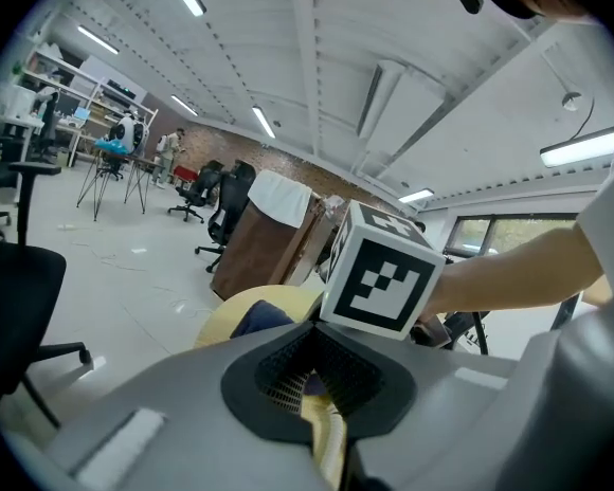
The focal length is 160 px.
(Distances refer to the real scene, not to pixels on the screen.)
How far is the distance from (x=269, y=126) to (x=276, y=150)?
1.039 m

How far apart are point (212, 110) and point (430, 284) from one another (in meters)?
6.280

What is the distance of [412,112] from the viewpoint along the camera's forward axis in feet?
4.203

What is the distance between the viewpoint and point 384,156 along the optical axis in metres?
2.792

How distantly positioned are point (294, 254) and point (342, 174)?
3.761 m

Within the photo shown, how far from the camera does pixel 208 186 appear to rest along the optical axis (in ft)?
7.786

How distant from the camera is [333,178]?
4192 mm

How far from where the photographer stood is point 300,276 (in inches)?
59.22

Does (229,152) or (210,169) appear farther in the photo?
(229,152)

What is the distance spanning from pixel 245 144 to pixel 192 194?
2921 mm

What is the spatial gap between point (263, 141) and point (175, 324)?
4954mm

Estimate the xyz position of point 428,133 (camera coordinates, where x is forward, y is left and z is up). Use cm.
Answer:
(155.2, -160.6, 150.3)

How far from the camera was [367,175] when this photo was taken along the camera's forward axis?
3.794 metres

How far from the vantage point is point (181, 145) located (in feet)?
13.986

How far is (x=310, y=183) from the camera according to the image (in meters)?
4.225

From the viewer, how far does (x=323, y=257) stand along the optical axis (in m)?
3.727

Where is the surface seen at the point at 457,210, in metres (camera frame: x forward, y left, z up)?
(2.606, -3.231, 0.774)

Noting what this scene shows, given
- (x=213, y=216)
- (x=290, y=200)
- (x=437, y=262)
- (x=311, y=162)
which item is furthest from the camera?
(x=311, y=162)

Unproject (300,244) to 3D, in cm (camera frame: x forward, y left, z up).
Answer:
(114.7, 5.0, 0.4)

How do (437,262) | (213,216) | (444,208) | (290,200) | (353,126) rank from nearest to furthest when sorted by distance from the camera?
(437,262), (290,200), (213,216), (353,126), (444,208)

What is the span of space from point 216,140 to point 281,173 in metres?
2.589

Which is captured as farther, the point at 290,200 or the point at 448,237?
the point at 448,237
